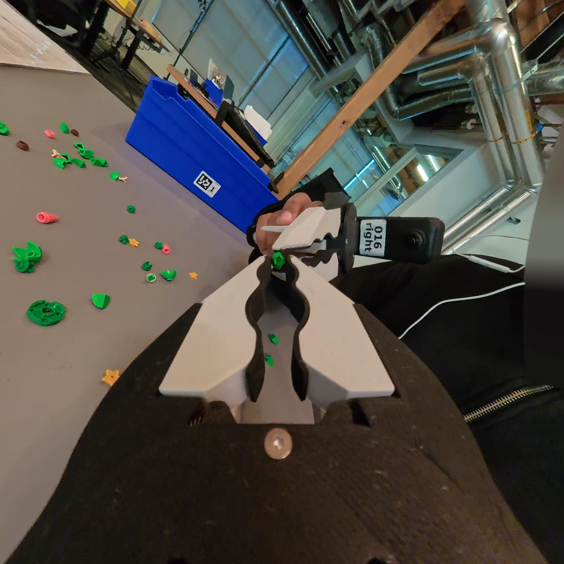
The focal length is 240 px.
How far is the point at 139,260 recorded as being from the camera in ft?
0.747

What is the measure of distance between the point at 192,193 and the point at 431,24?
3.209 m

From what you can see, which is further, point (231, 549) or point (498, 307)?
point (498, 307)

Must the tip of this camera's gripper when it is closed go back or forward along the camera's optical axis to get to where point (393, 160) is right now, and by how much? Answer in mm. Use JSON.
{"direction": "forward", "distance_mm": 4326}

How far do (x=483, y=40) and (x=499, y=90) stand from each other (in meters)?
0.388

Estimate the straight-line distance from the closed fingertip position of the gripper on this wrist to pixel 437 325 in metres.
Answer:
0.259

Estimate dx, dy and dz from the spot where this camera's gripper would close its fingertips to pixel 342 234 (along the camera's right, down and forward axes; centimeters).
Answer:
(6.0, -3.2, 8.0)

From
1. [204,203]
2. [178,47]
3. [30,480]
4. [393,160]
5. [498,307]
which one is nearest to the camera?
[30,480]

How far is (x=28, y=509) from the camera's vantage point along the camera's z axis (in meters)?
0.094

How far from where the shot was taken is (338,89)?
4.825 meters

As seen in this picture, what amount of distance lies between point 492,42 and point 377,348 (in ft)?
9.509

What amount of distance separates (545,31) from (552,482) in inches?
140.85

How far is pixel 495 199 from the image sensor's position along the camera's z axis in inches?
100.86

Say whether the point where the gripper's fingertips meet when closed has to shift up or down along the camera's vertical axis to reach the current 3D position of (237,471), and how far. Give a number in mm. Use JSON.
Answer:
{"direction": "down", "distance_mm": 51}

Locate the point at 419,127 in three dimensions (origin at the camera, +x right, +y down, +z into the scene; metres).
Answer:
(2.176, -2.440, 3.734)

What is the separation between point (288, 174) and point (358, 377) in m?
2.941

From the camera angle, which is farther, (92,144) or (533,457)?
(92,144)

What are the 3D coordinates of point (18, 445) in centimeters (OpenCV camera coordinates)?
(-11.3, 7.1, 10.2)

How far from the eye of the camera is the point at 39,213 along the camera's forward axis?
177 millimetres

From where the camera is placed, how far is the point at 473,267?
0.332 metres

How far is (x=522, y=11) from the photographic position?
215.1 cm

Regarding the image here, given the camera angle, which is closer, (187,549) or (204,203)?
(187,549)

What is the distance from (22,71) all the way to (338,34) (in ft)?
17.717

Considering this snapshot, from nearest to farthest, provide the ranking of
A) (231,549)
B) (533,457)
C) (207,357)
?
(231,549) → (207,357) → (533,457)

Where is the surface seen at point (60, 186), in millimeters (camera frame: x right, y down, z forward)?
(-204, -88, 218)

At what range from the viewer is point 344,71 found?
378.0 cm

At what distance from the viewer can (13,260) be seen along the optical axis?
0.485ft
